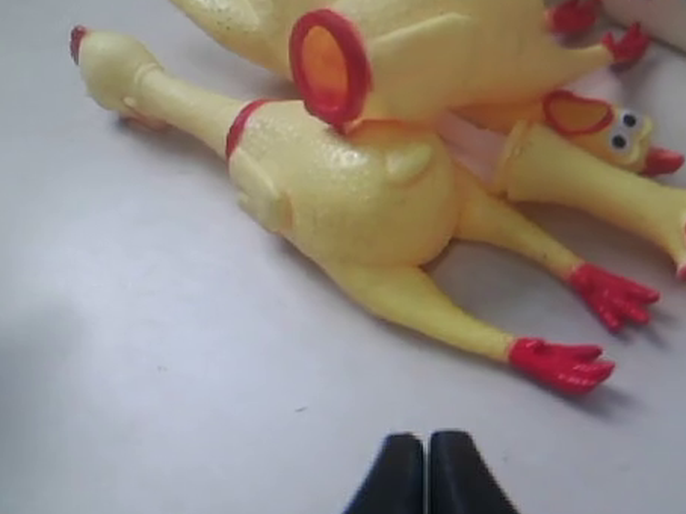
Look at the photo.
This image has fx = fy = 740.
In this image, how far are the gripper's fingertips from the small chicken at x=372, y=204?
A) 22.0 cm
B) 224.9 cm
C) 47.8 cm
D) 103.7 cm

A

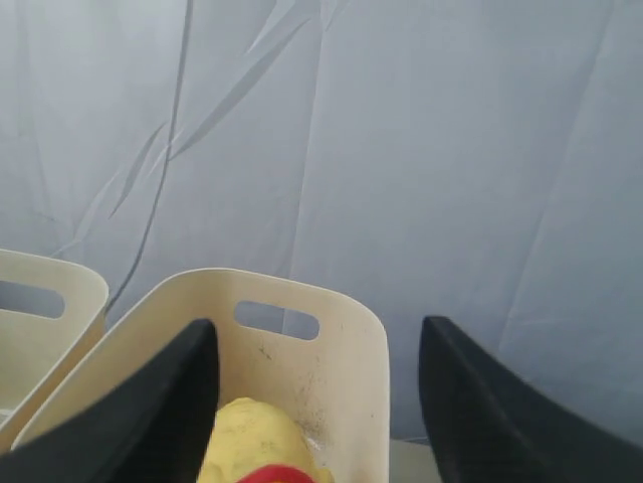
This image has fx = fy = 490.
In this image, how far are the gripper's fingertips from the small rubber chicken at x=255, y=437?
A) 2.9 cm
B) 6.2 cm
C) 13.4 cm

C

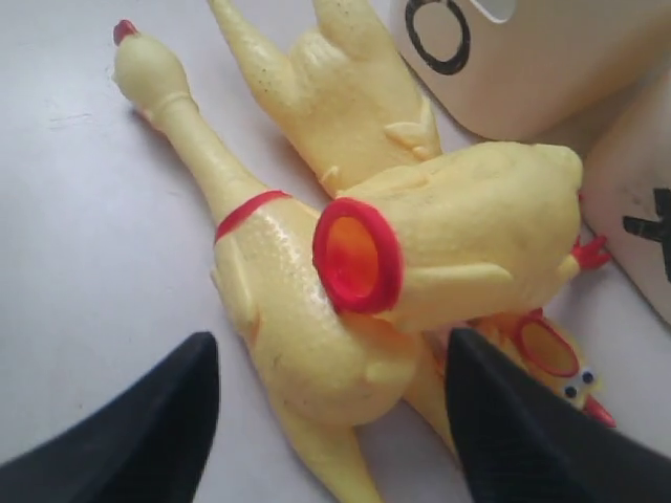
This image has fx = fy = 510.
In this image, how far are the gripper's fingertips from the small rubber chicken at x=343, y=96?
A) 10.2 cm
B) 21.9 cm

B

